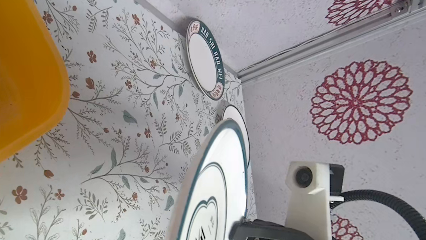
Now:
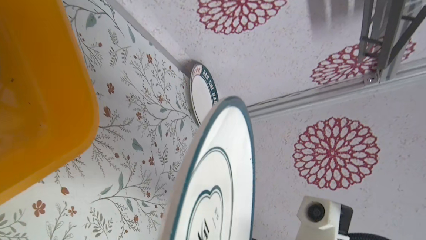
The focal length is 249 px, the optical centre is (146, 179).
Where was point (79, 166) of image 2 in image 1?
[63, 146]
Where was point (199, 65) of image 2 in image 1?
[196, 21]
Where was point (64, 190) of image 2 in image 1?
[47, 173]
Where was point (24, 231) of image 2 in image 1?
[6, 220]
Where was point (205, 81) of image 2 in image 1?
[204, 39]
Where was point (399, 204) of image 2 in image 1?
out of view
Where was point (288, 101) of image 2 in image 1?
[302, 50]
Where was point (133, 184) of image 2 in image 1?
[129, 160]
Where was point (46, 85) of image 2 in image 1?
[10, 57]
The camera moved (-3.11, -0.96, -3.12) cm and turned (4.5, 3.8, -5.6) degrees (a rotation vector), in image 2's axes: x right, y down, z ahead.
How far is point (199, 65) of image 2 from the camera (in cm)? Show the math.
Match in image 1: (196, 21)
Lens distortion: small, but non-square pixels can throw off triangulation
Depth by eye ≈ 64.1 cm
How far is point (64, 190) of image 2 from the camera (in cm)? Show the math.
Match in image 1: (47, 173)
Lens distortion: small
Without the rotation = (47, 173) rotated by (-4.5, -3.8, 5.6) degrees = (28, 182)
Shift in x = 28 - 64 = -36 px
Pixels from centre = 28 - 146 = -118 px
Depth = (focal length · move right - pixels from centre · move ahead) / shift = (249 · (-3.11) - (-118) · (-3.12)) / (-36) = (-774.39 - 368.16) / (-36) = -1142.55 / (-36) = 31.7 cm
